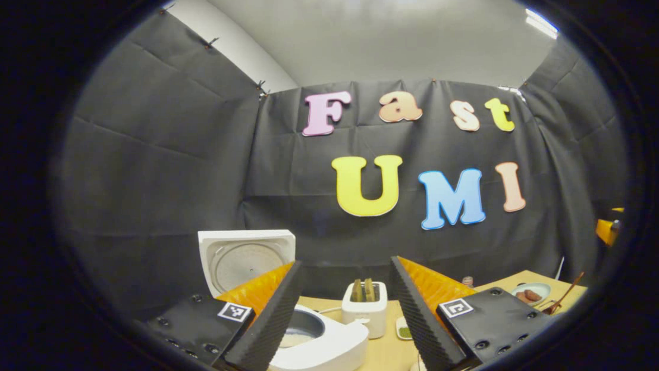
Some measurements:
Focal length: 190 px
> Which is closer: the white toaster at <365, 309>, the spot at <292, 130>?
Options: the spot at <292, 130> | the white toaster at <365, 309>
the white toaster at <365, 309>
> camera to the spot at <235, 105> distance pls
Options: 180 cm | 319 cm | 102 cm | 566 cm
102 cm
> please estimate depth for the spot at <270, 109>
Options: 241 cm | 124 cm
124 cm
